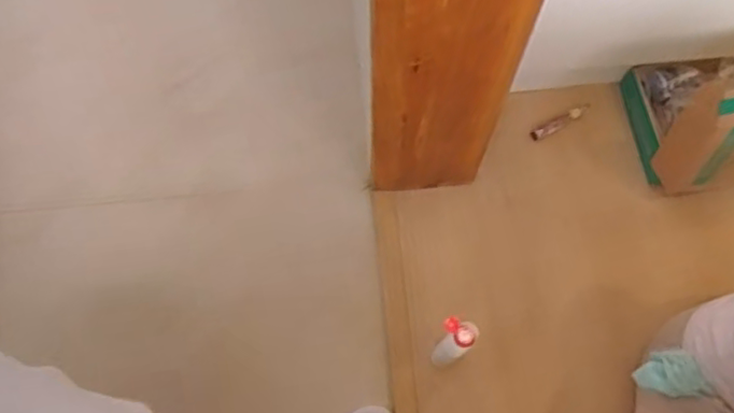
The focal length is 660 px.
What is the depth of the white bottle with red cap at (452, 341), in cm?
116.8
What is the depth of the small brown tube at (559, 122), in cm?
146.2
